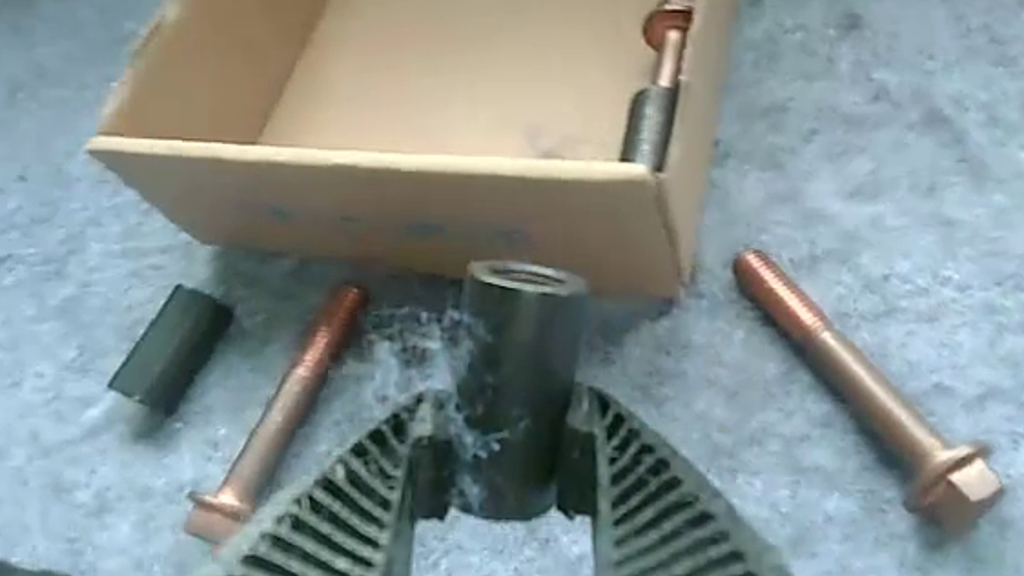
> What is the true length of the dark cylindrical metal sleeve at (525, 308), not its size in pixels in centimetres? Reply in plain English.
Approximately 3.5 cm.
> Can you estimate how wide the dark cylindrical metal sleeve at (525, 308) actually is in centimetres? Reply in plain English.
I'd estimate 1.5 cm.
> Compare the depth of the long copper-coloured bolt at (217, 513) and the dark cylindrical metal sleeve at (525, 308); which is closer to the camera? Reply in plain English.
That would be the dark cylindrical metal sleeve.
